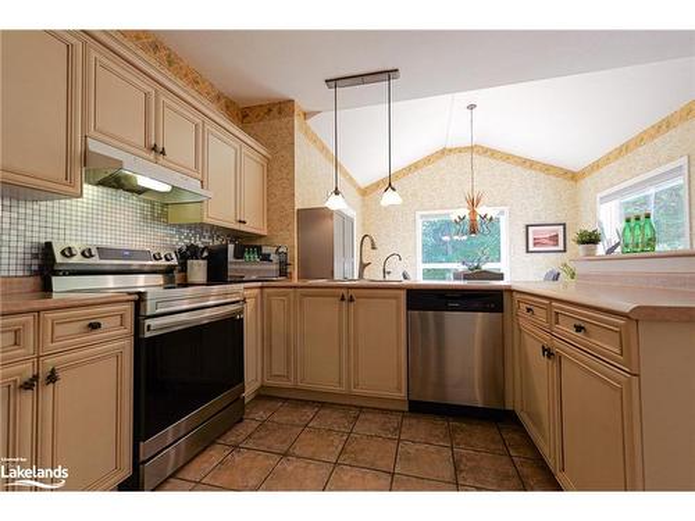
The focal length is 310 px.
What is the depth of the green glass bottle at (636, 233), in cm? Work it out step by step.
Edge pixels: (636, 214), (636, 252)
Physical size ≈ 19.8 cm
Size in the image = 252 - 214 = 38 px
Depth = focal length × physical size / size in the image = 310 × 19.8 / 38 = 161.5 cm
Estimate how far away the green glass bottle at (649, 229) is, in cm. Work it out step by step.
Edge pixels: (647, 211), (648, 251)
Physical size ≈ 20.2 cm
Size in the image = √((648 - 647)² + (251 - 211)²) = 40 px
Depth = focal length × physical size / size in the image = 310 × 20.2 / 40 = 156.6 cm
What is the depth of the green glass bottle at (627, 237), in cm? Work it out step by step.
Edge pixels: (626, 216), (626, 253)
Physical size ≈ 20.0 cm
Size in the image = 253 - 216 = 37 px
Depth = focal length × physical size / size in the image = 310 × 20.0 / 37 = 167.6 cm
